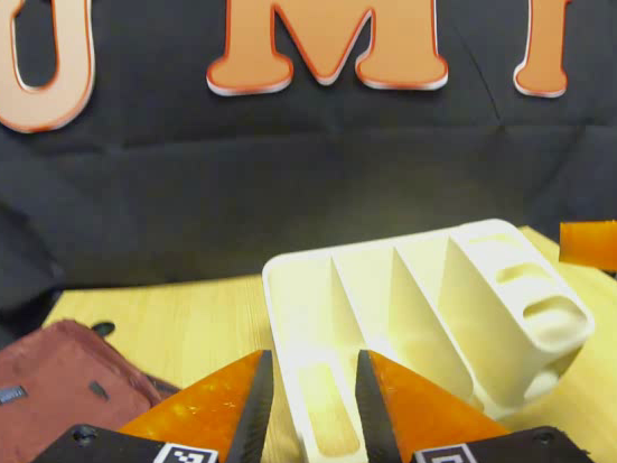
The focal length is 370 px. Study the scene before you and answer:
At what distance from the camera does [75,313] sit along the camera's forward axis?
1.983ft

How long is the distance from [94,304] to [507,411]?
74.9 centimetres

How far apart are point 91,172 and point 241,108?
27.1cm

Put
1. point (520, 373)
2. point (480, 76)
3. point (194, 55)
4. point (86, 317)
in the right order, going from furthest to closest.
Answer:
point (86, 317), point (480, 76), point (194, 55), point (520, 373)

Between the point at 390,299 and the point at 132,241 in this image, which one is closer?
the point at 390,299

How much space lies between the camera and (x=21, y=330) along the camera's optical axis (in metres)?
0.53

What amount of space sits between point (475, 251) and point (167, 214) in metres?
0.48

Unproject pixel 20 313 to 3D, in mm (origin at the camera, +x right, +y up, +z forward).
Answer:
(-595, -204, 547)

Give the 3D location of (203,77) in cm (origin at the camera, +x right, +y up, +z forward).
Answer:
(-14.4, 23.7, 43.2)

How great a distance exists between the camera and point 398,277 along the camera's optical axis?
1.518ft

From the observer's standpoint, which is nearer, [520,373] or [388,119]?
[520,373]

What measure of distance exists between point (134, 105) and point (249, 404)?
0.49 m

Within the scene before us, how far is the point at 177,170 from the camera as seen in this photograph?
522 millimetres

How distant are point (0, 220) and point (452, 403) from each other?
787 mm

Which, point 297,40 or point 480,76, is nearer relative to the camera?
point 297,40

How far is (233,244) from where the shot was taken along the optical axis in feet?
2.11

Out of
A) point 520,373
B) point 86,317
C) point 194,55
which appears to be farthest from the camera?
point 86,317

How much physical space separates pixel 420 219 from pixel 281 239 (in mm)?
275

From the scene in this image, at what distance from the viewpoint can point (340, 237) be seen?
2.224ft

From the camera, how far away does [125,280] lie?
26.06 inches

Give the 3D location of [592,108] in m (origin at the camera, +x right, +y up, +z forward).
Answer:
(0.658, 0.309, 0.581)

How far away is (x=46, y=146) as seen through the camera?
0.45 metres

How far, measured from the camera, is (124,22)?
14.03 inches
